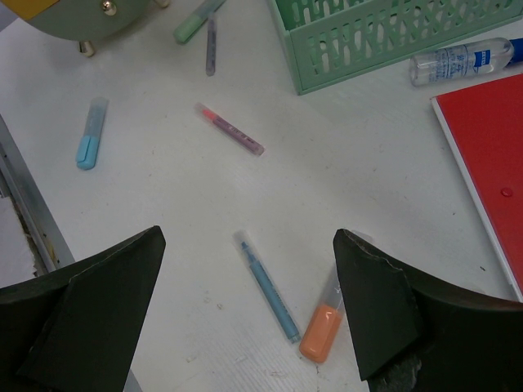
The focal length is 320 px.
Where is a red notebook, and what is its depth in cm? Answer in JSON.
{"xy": [480, 118], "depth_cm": 29.7}
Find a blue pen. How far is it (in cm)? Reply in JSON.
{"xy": [279, 308], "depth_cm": 29.1}
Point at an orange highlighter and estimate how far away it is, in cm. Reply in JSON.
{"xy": [324, 326], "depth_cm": 26.7}
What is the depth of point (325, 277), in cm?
29.7
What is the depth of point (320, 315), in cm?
27.2
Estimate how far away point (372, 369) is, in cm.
10.3
